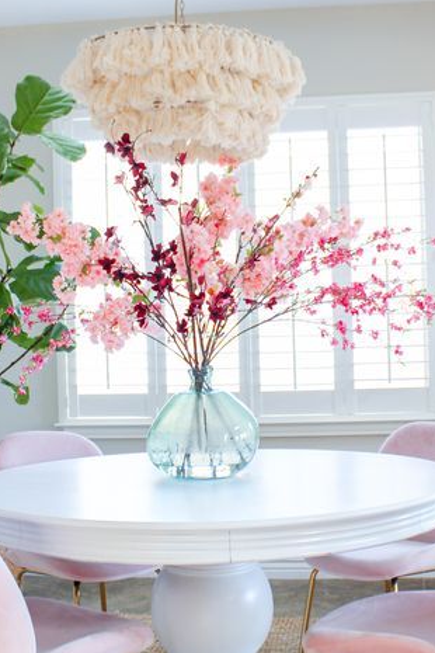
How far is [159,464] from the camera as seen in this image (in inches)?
101

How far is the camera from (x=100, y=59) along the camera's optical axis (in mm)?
2434

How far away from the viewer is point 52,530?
206 centimetres

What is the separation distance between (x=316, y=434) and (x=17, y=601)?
2751mm

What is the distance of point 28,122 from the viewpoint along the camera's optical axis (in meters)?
3.71

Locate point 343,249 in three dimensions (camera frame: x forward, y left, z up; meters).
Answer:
(2.28, -0.30, 0.18)

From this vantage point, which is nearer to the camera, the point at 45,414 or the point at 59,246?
the point at 59,246

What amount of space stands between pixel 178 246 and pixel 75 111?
2.40 m

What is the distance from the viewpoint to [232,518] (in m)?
1.99

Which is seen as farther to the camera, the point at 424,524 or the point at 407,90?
the point at 407,90

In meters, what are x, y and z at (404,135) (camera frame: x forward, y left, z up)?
(4.56, -0.88, 0.90)

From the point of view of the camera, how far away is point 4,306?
146 inches

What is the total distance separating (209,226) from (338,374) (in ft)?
7.94

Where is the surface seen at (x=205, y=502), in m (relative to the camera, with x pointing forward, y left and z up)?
(2.20, 0.03, -0.40)

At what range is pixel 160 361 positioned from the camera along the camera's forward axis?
4652 millimetres

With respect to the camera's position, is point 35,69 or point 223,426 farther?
point 35,69

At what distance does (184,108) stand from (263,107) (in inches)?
8.0

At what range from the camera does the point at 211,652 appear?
8.44ft

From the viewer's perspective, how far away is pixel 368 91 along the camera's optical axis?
4.58 meters

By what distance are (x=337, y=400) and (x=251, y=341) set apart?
1.61 ft

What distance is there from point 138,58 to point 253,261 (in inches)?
22.5
